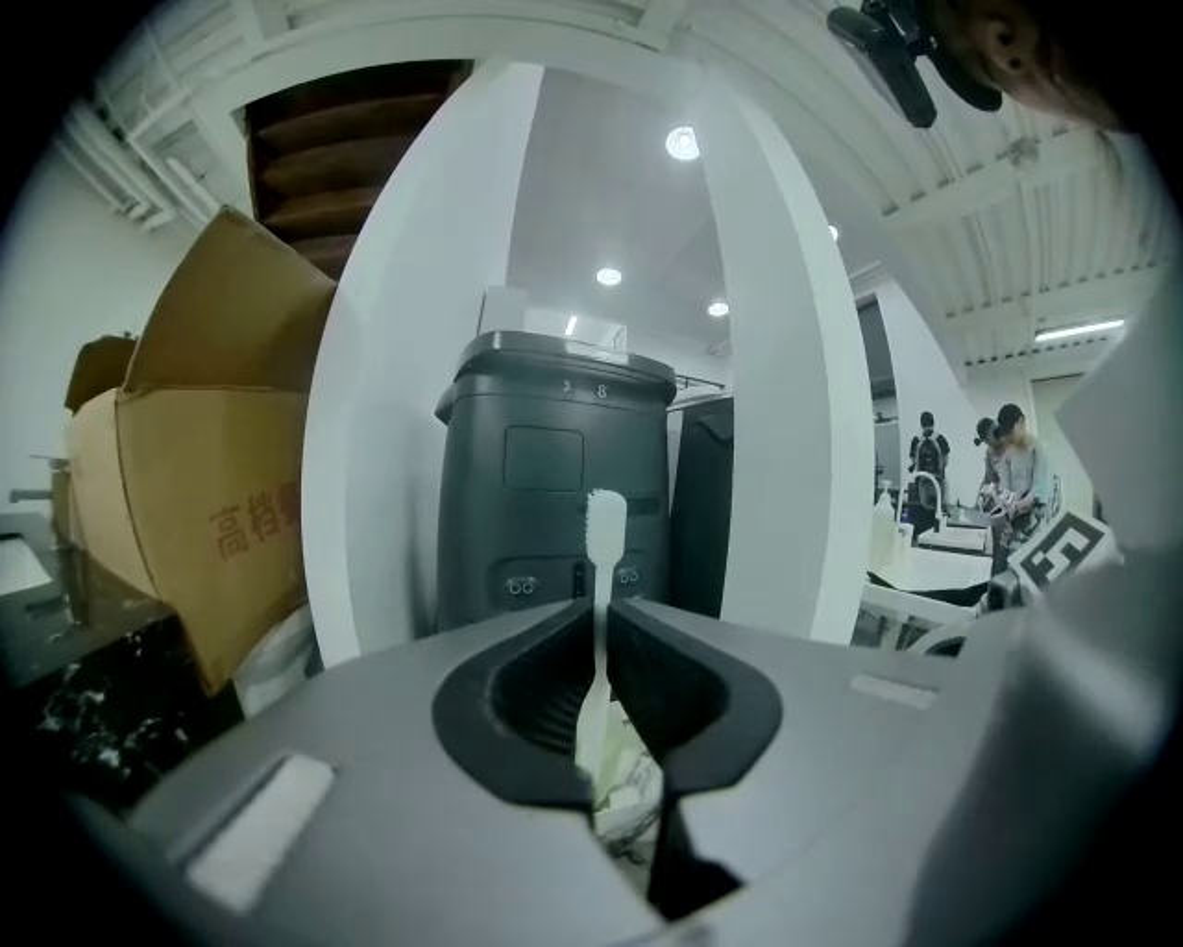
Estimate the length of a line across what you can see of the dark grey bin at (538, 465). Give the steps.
Physical span ≈ 48.8 cm
Opposite edges: (443, 481), (666, 479)
Apparent span = √((666 - 443)² + (481 - 479)²) = 223 px
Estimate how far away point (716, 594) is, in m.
0.749
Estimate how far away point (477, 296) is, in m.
1.301
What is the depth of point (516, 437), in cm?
50.9
